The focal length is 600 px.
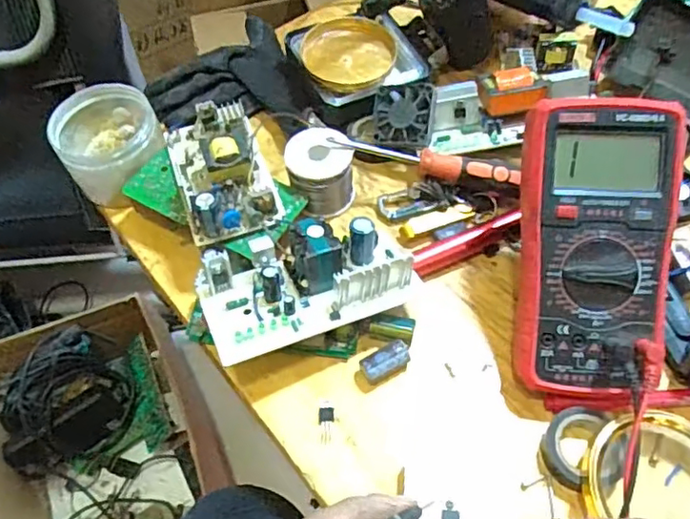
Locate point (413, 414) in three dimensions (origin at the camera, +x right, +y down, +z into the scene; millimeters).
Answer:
(46, 104, 401)

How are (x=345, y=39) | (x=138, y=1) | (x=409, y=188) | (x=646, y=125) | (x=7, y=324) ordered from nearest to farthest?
1. (x=646, y=125)
2. (x=409, y=188)
3. (x=345, y=39)
4. (x=7, y=324)
5. (x=138, y=1)

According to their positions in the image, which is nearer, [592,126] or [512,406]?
[592,126]

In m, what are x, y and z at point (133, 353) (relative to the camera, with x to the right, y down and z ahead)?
(-0.317, 0.141, 0.895)

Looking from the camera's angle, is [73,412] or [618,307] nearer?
[618,307]

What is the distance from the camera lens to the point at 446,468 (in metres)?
0.38

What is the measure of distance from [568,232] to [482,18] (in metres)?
0.24

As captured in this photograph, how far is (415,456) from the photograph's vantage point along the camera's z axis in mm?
387

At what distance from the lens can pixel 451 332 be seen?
42.6cm

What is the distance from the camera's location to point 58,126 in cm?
48.3

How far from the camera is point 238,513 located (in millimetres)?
429

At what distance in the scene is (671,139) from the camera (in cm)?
35.5

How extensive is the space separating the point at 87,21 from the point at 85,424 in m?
0.55

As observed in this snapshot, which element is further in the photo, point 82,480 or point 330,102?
point 82,480

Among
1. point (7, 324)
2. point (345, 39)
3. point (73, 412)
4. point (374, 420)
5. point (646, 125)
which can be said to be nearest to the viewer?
point (646, 125)

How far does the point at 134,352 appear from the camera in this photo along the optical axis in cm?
89.4

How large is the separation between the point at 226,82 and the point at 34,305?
0.69 meters

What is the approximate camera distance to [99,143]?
0.52 metres

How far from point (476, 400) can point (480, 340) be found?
0.04 meters

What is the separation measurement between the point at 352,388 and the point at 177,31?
103.2cm

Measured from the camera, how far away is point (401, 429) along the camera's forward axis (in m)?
0.40

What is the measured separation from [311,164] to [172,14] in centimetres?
89.8

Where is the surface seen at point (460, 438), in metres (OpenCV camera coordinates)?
(0.076, 0.117, 0.392)
